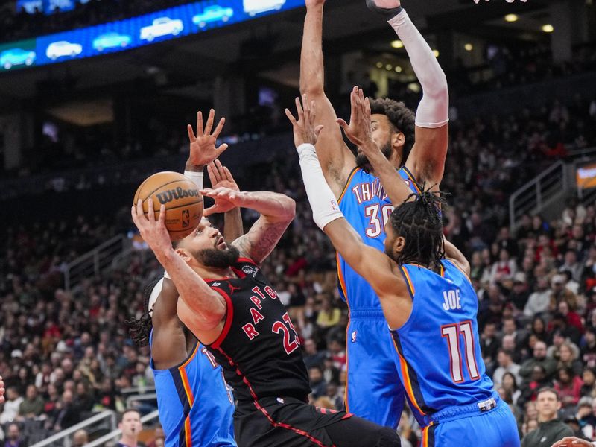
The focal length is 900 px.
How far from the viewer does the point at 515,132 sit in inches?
746

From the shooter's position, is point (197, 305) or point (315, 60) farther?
point (315, 60)

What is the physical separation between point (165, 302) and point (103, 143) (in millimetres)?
24080

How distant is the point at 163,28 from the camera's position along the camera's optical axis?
21531 mm

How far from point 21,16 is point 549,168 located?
15189mm

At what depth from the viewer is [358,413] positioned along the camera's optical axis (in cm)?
473

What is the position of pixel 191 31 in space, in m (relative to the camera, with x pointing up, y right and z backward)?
(4.52, -2.50, -21.14)

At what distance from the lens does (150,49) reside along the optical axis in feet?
73.7

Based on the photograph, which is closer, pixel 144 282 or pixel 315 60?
pixel 315 60

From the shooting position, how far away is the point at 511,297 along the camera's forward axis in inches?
514

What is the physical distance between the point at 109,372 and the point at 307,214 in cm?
587

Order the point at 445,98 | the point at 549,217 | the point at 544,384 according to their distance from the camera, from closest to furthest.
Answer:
the point at 445,98, the point at 544,384, the point at 549,217

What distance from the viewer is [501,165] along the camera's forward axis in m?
18.2

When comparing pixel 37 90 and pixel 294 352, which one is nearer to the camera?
pixel 294 352

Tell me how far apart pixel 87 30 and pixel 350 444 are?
20.3m

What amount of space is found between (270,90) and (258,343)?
75.4 feet

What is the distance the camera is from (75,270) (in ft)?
79.0

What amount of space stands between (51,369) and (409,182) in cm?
1379

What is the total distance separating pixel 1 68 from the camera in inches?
944

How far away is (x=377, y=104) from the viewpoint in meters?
5.19

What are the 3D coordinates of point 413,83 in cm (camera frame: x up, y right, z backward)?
(369, 304, -2356)

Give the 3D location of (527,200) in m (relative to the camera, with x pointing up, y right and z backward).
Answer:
(0.47, 4.59, -17.92)

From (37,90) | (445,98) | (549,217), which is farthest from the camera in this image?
(37,90)
